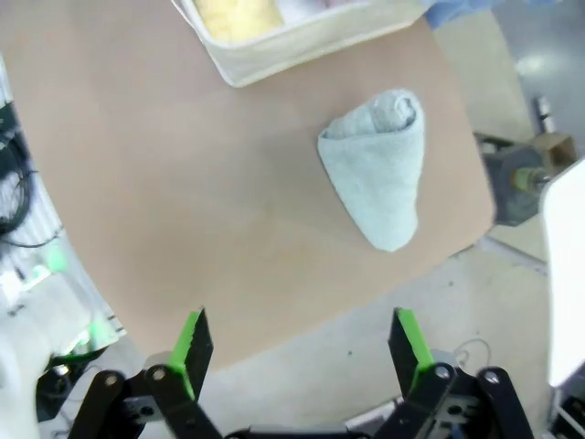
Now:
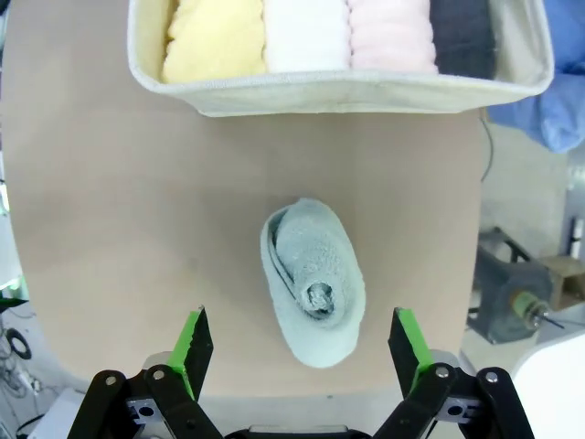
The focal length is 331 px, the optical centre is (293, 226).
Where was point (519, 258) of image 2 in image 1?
[503, 148]
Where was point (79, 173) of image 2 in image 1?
[139, 176]
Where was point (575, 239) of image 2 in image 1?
[544, 116]
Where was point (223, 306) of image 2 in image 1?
[303, 233]
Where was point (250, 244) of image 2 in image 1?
[307, 170]
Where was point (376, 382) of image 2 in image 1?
[442, 252]
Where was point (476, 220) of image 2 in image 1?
[456, 94]
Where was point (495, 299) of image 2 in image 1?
[499, 185]
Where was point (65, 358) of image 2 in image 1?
hidden
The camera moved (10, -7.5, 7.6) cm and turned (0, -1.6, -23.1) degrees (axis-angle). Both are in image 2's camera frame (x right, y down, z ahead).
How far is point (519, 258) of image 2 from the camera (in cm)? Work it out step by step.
Same point in image 1: (503, 148)
Lens distortion: too large to triangulate
Estimated depth: about 112.5 cm
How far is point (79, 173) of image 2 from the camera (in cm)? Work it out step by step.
Same point in image 1: (139, 176)
Lens distortion: too large to triangulate
Estimated depth: about 32.4 cm
